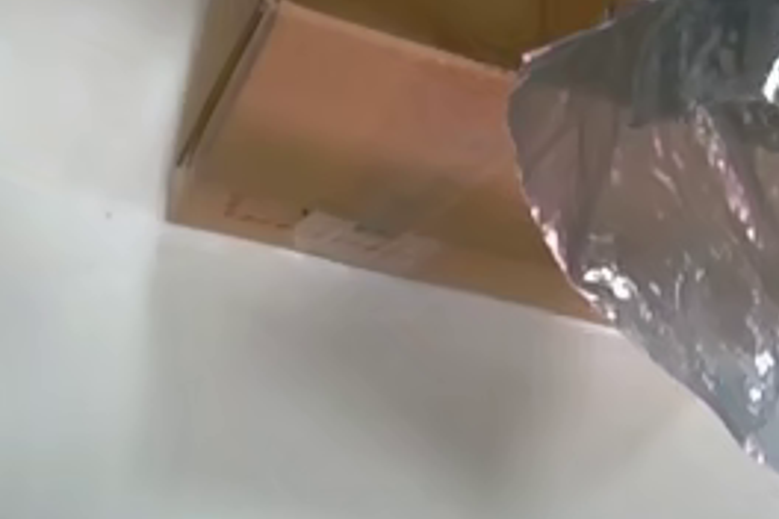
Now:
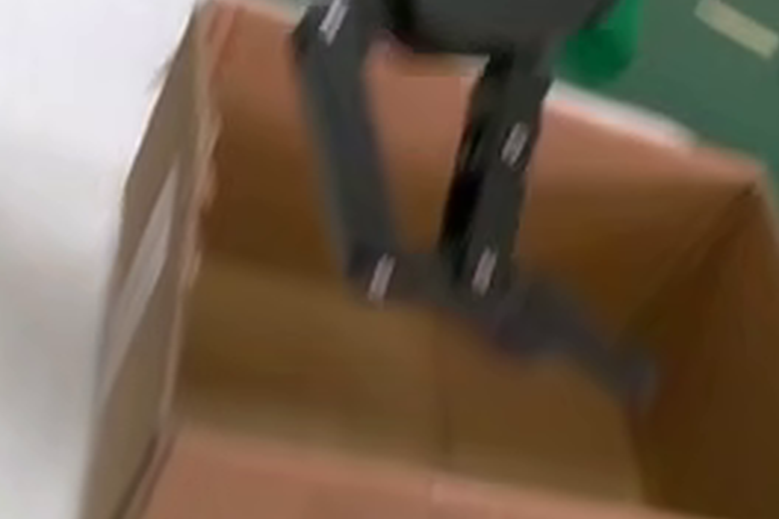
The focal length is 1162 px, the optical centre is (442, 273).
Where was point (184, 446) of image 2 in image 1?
[286, 12]
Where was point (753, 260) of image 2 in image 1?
out of view
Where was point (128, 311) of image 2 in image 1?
out of view
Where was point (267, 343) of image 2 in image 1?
out of view
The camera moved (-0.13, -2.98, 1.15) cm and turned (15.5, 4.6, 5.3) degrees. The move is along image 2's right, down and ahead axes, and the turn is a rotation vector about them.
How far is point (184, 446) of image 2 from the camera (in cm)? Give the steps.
Same point in image 1: (286, 12)
Lens distortion: small
Without the rotation = (286, 12) rotated by (-15.5, -4.6, -5.3) degrees = (185, 349)
Parallax in y = 349 - 446 = -97 px
Pixels from centre = 349 - 273 = 76 px
Depth = (focal length * move down - pixels from centre * move ahead) / parallax = (1162 * (-2.98) - 76 * 1.15) / (-97) = (-3462.76 - 87.4) / (-97) = -3550.16 / (-97) = 36.6 cm
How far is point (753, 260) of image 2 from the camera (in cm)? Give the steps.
Same point in image 1: out of view, so can't triangulate
Depth by eye ≈ 59.7 cm
